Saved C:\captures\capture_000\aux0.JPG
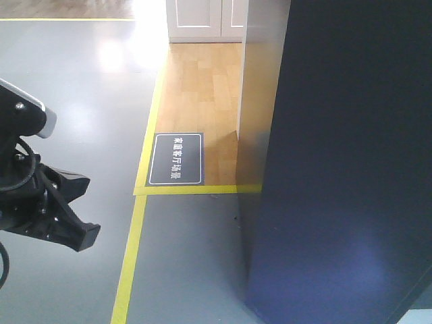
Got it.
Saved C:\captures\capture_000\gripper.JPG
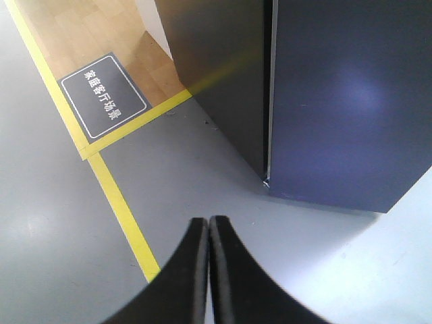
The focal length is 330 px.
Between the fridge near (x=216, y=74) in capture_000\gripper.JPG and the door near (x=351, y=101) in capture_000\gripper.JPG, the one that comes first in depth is the door.
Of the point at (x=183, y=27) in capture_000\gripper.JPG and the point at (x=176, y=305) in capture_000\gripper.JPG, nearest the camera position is the point at (x=176, y=305) in capture_000\gripper.JPG.
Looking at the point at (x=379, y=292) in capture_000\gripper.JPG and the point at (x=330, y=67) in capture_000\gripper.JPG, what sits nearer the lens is the point at (x=330, y=67) in capture_000\gripper.JPG.
